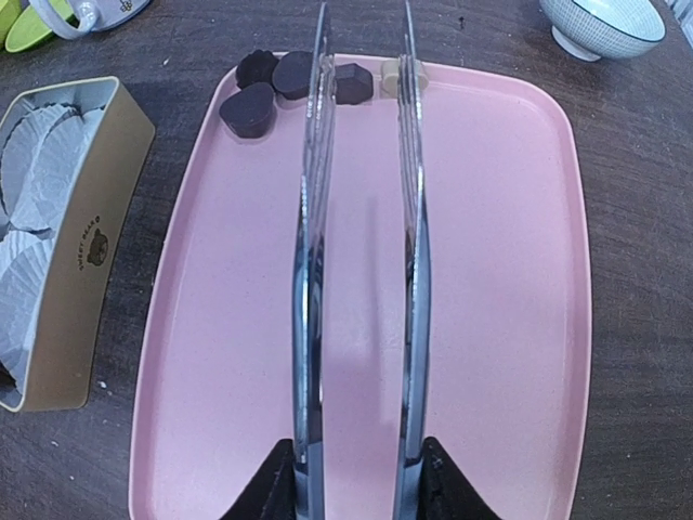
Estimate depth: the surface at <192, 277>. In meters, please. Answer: I'd estimate 0.178 m.
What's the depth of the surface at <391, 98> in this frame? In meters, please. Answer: I'd estimate 0.208 m.
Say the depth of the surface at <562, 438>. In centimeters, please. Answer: It's about 15.0 cm away.
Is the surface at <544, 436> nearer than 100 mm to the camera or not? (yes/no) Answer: no
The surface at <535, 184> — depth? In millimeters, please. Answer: 191 mm from the camera.
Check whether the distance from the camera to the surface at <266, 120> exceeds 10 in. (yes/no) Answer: no
